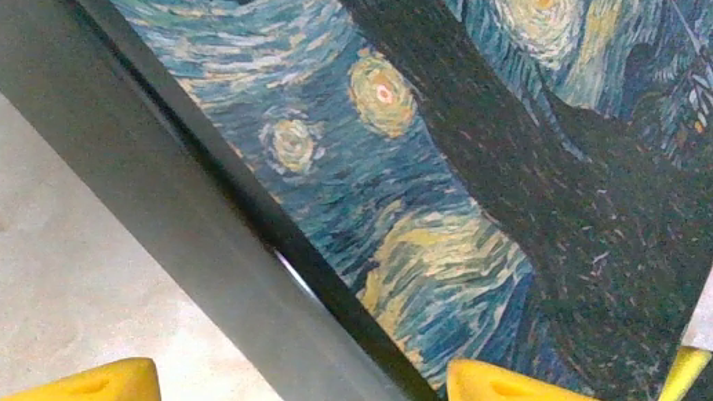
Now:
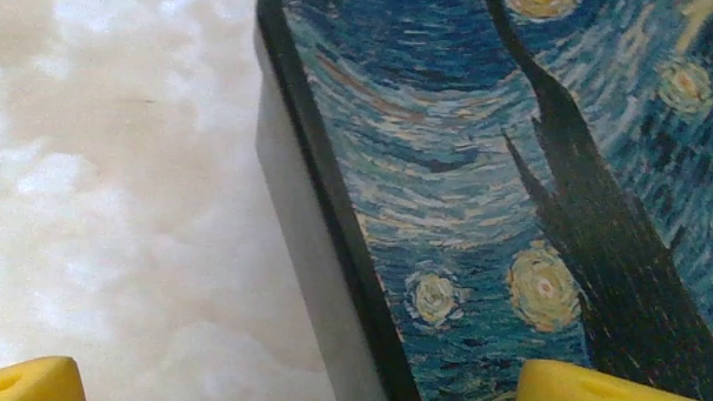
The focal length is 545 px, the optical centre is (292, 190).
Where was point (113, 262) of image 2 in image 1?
out of view
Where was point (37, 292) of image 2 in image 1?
out of view
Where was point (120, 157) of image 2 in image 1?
out of view
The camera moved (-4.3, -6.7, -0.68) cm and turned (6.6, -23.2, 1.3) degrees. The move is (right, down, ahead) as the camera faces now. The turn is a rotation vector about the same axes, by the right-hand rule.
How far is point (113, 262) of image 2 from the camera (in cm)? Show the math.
Same point in image 1: out of view, so can't triangulate
Estimated depth ≈ 17.5 cm
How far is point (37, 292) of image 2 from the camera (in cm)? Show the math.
Same point in image 1: out of view, so can't triangulate
Estimated depth ≈ 17.1 cm
